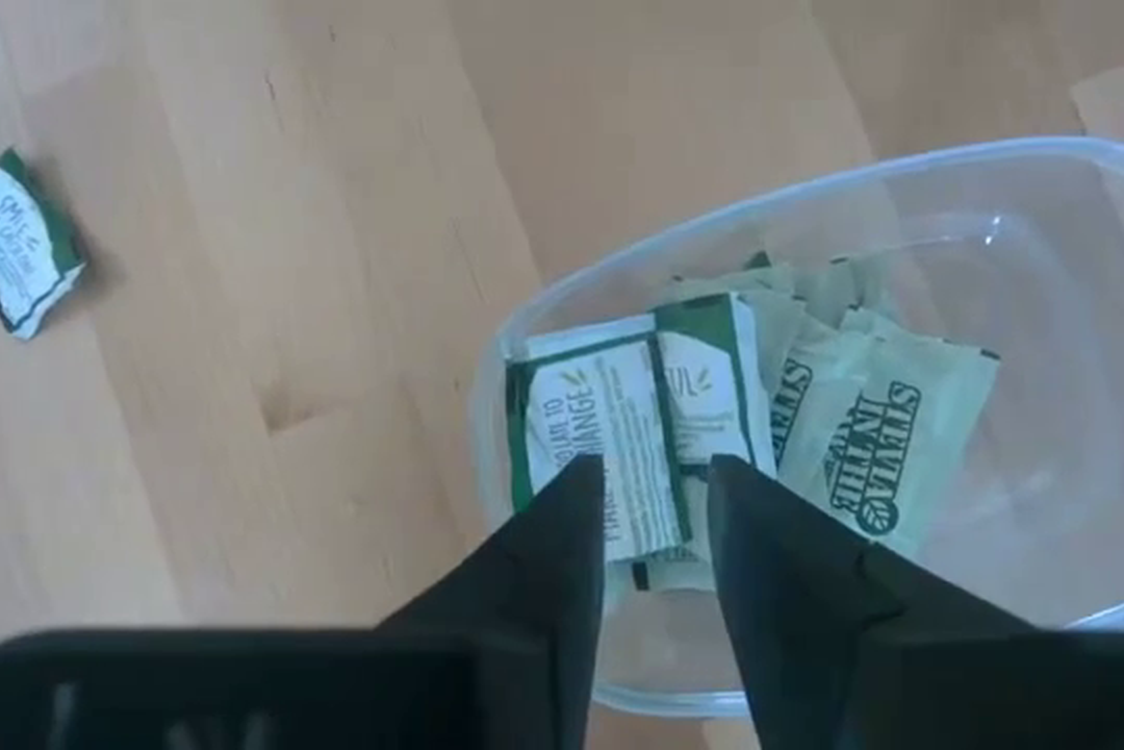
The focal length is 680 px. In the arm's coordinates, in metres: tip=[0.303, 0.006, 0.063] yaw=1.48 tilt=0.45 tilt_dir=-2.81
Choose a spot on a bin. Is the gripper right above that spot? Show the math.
Bin: at (1054, 376)
Going straight down, the gripper lands at: (678, 467)
Gap right in the picture ≈ 0.090 m
Gap up in the picture ≈ 0.022 m
Picture right, in the arm's axes = (cos(yaw), sin(yaw)) = (cos(1.48), sin(1.48)) = (0.091, 0.996)
Picture up, in the arm's axes = (-sin(yaw), cos(yaw)) = (-0.996, 0.091)
Move = gap right × picture right + gap up × picture up = 0.090 × (0.091, 0.996) + 0.022 × (-0.996, 0.091) = (-0.014, 0.092) m
Target = tip + move = (0.303, 0.006) + (-0.014, 0.092) = (0.289, 0.098) m
Length of the move = √((-0.014)² + 0.092²) = 0.093 m
Lined up (within 0.02 m)? 0.093 ≥ 0.02, so no
